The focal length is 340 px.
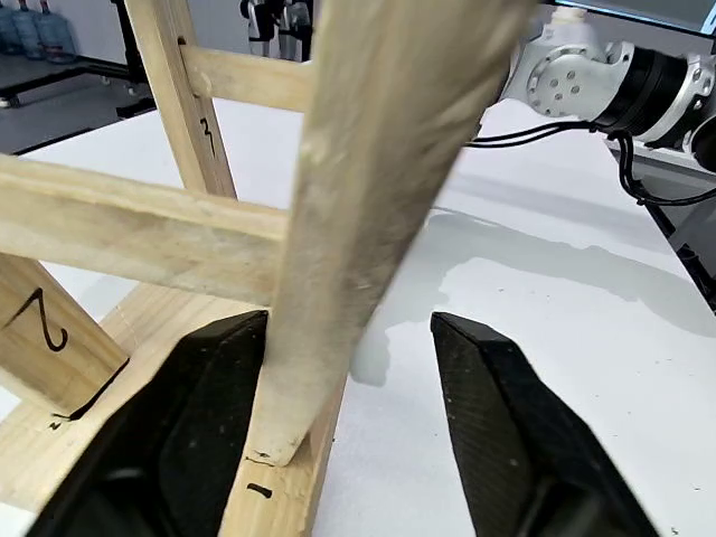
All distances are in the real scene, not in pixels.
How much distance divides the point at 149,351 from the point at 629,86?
1.285ft

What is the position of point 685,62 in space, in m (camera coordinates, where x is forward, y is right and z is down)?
(0.260, 0.257, -0.182)

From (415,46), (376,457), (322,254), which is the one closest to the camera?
(415,46)

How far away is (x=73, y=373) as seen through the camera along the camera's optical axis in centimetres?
16.0

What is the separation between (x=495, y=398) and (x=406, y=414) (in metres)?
0.15

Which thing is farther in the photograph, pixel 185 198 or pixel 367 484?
pixel 367 484

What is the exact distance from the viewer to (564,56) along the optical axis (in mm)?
264

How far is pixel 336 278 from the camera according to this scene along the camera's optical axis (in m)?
0.07

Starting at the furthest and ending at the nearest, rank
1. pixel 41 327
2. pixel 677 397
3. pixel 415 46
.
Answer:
pixel 677 397, pixel 41 327, pixel 415 46

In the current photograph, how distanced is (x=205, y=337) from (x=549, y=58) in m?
0.33

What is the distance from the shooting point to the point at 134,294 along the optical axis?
0.731 feet

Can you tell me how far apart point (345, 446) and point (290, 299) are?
134 millimetres

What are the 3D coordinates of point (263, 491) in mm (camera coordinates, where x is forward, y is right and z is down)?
(143, -40, 83)

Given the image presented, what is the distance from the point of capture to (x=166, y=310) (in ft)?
0.70

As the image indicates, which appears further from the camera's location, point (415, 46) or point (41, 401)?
point (41, 401)

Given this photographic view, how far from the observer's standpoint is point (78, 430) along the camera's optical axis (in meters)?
0.16

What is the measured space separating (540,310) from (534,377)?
253mm

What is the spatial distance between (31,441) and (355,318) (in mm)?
190

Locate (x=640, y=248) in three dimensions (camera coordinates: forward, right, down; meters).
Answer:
(0.391, 0.325, -0.051)

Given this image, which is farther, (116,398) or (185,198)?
(116,398)

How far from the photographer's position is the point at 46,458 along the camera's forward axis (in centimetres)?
15.6

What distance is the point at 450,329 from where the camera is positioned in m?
0.09

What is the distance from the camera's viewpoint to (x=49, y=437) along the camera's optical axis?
0.16 meters
